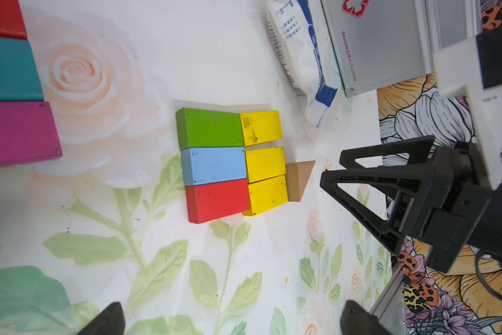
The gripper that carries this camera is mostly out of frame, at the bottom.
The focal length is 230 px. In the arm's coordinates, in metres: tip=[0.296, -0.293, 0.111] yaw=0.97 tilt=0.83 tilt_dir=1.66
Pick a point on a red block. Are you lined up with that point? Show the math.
Red block: at (216, 200)
Going straight down, the gripper lands at: (145, 258)
Gap right in the picture ~ 0.056 m
Gap up in the picture ~ 0.039 m
Picture right, in the arm's axes = (cos(yaw), sin(yaw)) = (cos(0.97), sin(0.97)) = (0.565, 0.825)
Picture up, in the arm's axes = (-sin(yaw), cos(yaw)) = (-0.825, 0.565)
Move = gap right * picture right + gap up * picture up = 0.056 * (0.565, 0.825) + 0.039 * (-0.825, 0.565) = (-0.001, 0.068) m
Goal = tip + move = (0.296, -0.293) + (-0.001, 0.068) = (0.295, -0.225) m
Distance to move = sqrt((-0.001)**2 + 0.068**2) = 0.068 m
Lined up (within 0.02 m)? 0.068 >= 0.02, so no
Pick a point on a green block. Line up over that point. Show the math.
Green block: at (207, 128)
Going straight down, the gripper lands at: (145, 258)
Gap right in the picture ~ 0.047 m
Gap up in the picture ~ 0.098 m
Picture right, in the arm's axes = (cos(yaw), sin(yaw)) = (cos(0.97), sin(0.97)) = (0.565, 0.825)
Picture up, in the arm's axes = (-sin(yaw), cos(yaw)) = (-0.825, 0.565)
Move = gap right * picture right + gap up * picture up = 0.047 * (0.565, 0.825) + 0.098 * (-0.825, 0.565) = (-0.054, 0.094) m
Goal = tip + move = (0.296, -0.293) + (-0.054, 0.094) = (0.242, -0.199) m
Distance to move = sqrt((-0.054)**2 + 0.094**2) = 0.108 m
Lined up before moving (within 0.02 m)? 0.108 >= 0.02, so no
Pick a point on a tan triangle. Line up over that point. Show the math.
Tan triangle: at (299, 170)
Going straight down, the gripper lands at: (145, 258)
Gap right in the picture ~ 0.159 m
Gap up in the picture ~ 0.068 m
Picture right, in the arm's axes = (cos(yaw), sin(yaw)) = (cos(0.97), sin(0.97)) = (0.565, 0.825)
Picture up, in the arm's axes = (-sin(yaw), cos(yaw)) = (-0.825, 0.565)
Move = gap right * picture right + gap up * picture up = 0.159 * (0.565, 0.825) + 0.068 * (-0.825, 0.565) = (0.034, 0.170) m
Goal = tip + move = (0.296, -0.293) + (0.034, 0.170) = (0.330, -0.123) m
Distance to move = sqrt(0.034**2 + 0.170**2) = 0.173 m
Lined up before moving (within 0.02 m)? 0.173 >= 0.02, so no
